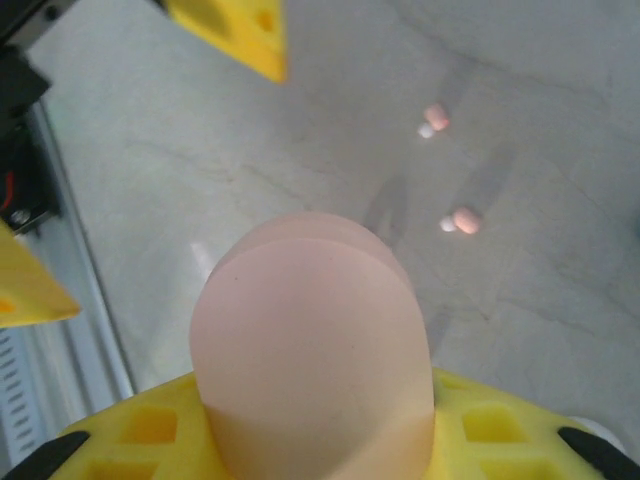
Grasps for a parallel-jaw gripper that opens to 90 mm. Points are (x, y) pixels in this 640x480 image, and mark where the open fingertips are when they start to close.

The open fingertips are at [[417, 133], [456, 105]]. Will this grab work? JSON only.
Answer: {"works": true}

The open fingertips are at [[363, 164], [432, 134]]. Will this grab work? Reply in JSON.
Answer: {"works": false, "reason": "finger_hits_object"}

